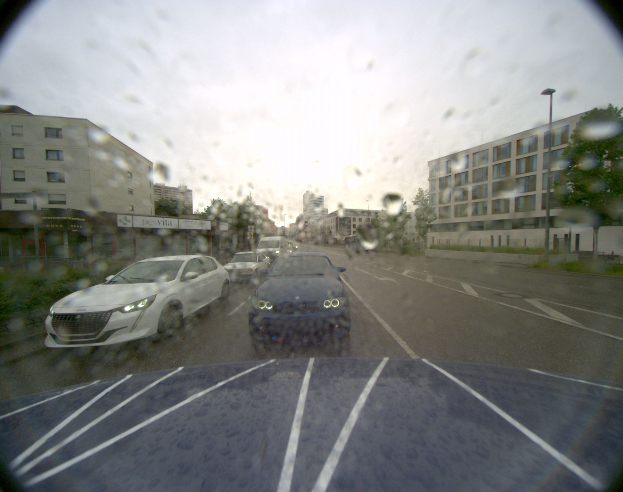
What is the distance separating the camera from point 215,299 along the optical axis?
5895 millimetres

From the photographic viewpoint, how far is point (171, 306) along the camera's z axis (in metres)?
4.04

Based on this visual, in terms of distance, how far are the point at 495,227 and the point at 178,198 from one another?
87.2m

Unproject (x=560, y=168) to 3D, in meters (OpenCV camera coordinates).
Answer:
(13.16, -4.23, 11.63)

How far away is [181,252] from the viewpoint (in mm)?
19378

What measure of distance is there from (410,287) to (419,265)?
8242 mm

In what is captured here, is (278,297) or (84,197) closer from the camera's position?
(278,297)

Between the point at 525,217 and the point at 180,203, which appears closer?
the point at 525,217

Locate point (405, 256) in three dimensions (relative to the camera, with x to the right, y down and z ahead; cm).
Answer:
(1053, 89, 2492)

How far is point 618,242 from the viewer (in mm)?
30695

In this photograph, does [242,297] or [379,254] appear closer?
[242,297]

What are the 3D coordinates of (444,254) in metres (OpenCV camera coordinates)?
(12.05, 0.57, 20.05)

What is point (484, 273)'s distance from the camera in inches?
442

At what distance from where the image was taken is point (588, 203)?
1047 cm

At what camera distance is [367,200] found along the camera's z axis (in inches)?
1727

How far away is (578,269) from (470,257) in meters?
6.73

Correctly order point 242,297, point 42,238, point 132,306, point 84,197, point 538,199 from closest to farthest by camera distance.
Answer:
point 132,306, point 242,297, point 42,238, point 84,197, point 538,199

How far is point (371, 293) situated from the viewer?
24.4ft

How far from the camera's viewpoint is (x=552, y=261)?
13117mm

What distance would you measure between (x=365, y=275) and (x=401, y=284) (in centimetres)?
284

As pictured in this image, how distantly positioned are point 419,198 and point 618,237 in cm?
3232

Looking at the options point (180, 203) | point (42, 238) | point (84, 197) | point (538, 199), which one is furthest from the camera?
point (180, 203)

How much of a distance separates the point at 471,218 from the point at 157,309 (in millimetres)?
53703
